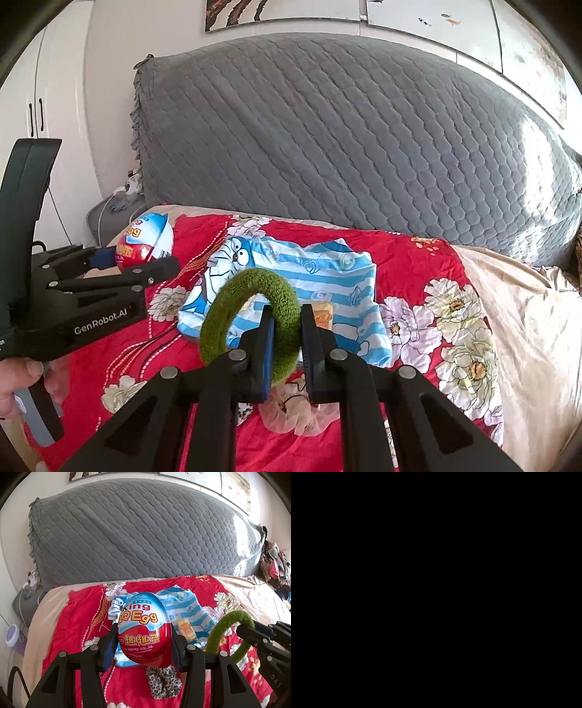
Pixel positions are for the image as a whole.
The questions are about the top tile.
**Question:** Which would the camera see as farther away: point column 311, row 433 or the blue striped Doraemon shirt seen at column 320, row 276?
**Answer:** blue striped Doraemon shirt seen at column 320, row 276

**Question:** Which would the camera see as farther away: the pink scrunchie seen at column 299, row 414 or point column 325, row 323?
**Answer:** point column 325, row 323

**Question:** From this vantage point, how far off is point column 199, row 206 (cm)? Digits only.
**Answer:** 71.8

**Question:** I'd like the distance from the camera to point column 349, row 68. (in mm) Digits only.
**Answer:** 426

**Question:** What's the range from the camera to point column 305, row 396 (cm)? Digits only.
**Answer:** 23.0

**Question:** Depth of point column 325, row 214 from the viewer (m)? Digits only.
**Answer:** 0.647

